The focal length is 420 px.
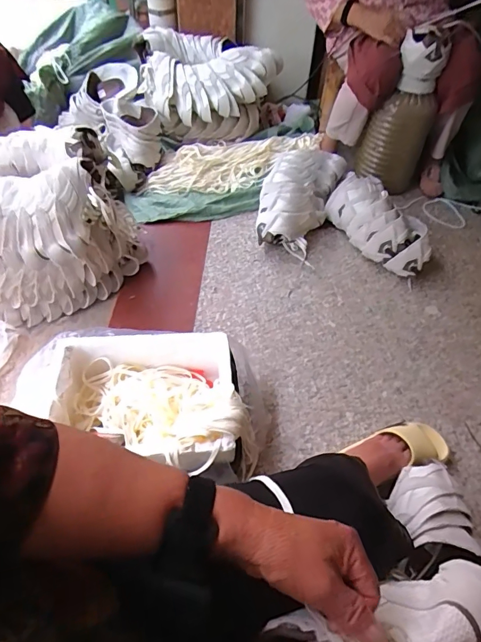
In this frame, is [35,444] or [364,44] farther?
[364,44]

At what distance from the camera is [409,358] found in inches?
40.45

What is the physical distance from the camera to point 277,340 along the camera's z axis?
1055 mm

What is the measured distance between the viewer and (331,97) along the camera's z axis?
1.399 meters

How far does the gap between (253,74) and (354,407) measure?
109.1 cm

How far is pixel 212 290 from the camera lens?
45.45 inches

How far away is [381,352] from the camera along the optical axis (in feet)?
3.388

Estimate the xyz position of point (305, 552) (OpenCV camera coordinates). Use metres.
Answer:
(0.045, 0.160, 0.292)

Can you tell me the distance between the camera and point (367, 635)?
28.6cm

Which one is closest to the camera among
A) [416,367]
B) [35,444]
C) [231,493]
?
[35,444]

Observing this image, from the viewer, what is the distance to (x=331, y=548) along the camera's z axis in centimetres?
29.5

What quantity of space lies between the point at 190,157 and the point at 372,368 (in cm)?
92.0

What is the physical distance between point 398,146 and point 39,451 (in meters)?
1.335

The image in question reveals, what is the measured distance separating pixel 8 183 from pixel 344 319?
86.0 cm

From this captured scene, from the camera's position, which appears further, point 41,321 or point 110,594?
point 41,321

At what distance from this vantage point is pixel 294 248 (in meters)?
1.241

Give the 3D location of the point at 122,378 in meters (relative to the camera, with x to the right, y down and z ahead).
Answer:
(-0.242, 0.118, 0.866)

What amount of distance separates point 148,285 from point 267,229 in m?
0.369

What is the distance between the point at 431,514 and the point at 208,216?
1.013 m

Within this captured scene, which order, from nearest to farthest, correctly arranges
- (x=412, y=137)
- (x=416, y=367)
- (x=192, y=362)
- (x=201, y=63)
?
(x=192, y=362)
(x=416, y=367)
(x=412, y=137)
(x=201, y=63)

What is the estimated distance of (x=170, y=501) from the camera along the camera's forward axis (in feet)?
0.988

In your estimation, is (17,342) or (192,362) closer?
(192,362)

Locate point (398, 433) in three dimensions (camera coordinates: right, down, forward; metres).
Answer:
(0.317, 0.225, 0.845)
